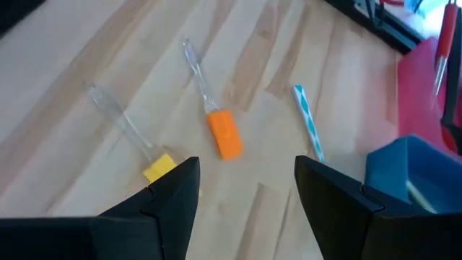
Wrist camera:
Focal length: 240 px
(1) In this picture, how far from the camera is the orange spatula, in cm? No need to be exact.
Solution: Roughly 29 cm.
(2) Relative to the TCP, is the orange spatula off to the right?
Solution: No.
